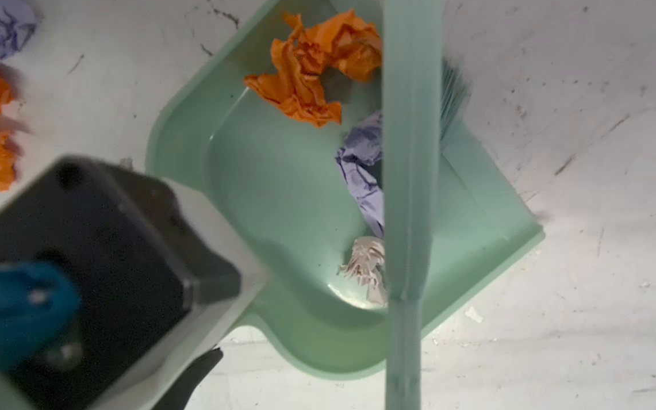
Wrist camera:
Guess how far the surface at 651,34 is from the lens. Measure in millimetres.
About 141 mm.
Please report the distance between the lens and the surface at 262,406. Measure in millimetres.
About 234 mm.
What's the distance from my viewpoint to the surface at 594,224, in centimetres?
About 16.1 cm.
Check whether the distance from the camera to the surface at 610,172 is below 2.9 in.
No.
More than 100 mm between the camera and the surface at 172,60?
Yes.
